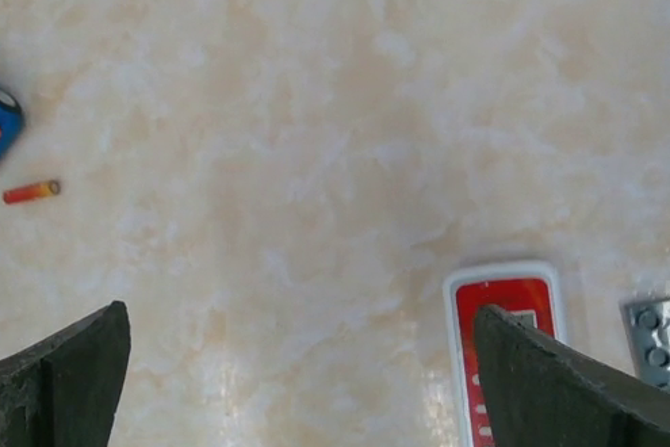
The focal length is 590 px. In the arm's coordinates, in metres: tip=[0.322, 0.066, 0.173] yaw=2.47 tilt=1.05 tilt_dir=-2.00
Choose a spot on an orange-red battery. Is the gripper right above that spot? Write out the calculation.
Orange-red battery: at (42, 190)
Where the gripper would land: (426, 315)
Error right in the image ≈ -0.253 m
Error up in the image ≈ 0.082 m
Image right, in the arm's axes = (cos(yaw), sin(yaw)) = (cos(2.47), sin(2.47)) = (-0.783, 0.622)
Image up, in the arm's axes = (-sin(yaw), cos(yaw)) = (-0.622, -0.783)
Move = error right × image right + error up × image up = -0.253 × (-0.783, 0.622) + 0.082 × (-0.622, -0.783) = (0.147, -0.222) m
Goal = tip + move = (0.322, 0.066) + (0.147, -0.222) = (0.469, -0.156) m
Distance to move = √(0.147² + (-0.222)²) = 0.266 m
Lined up (within 0.02 m)? 0.266 ≥ 0.02, so no
